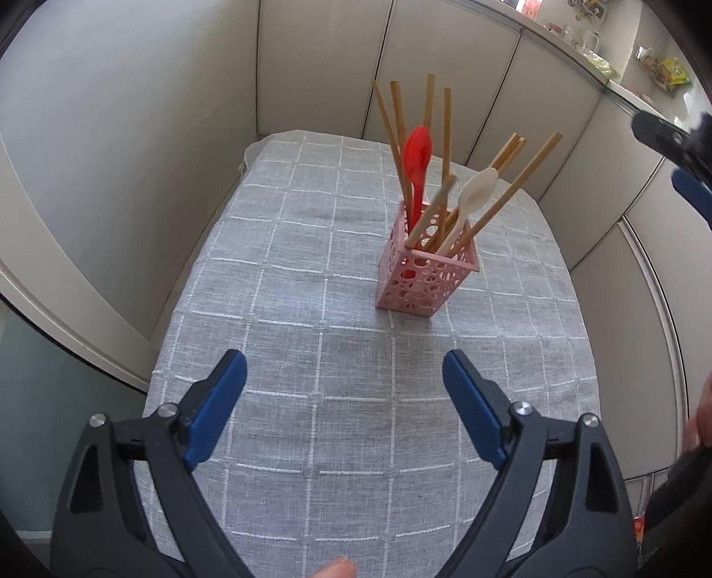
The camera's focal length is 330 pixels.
**Which lies at the greater depth: pixel (x=269, y=307) or pixel (x=503, y=226)? Return JSON.**
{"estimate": "pixel (x=503, y=226)"}

**Can you tell if pixel (x=398, y=374) is more than 10 centimetres away from the camera? Return JSON.**
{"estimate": true}

**Checking: how far is pixel (x=408, y=297) from my camera right now? Give it in cm. Return JSON.**
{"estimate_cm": 26.2}

